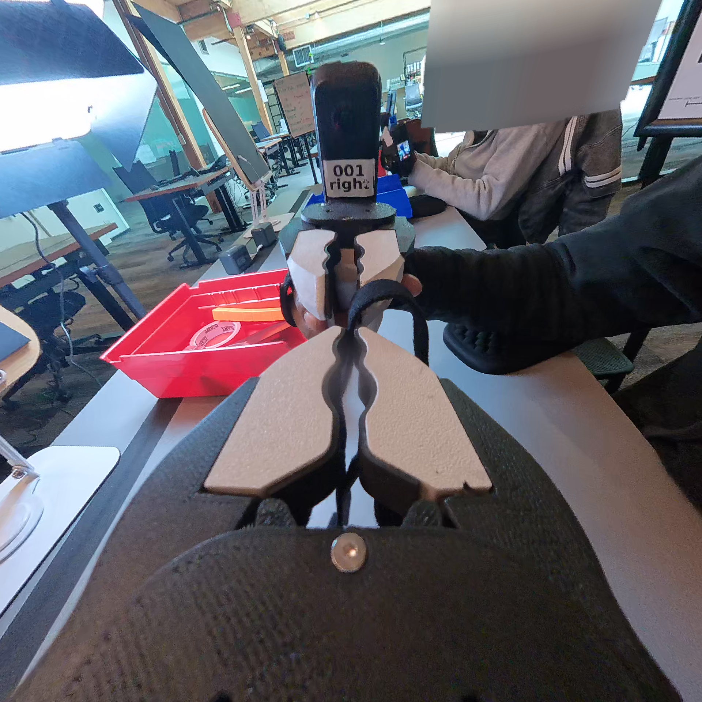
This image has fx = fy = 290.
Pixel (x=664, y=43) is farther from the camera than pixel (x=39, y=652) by 2580 mm.
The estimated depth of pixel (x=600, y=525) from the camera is 238 mm.
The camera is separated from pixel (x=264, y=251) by 928 mm.
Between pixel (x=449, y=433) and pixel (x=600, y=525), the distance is 267 mm.
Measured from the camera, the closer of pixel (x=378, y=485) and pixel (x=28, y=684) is pixel (x=28, y=684).
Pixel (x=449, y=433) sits 77 mm from the camera.
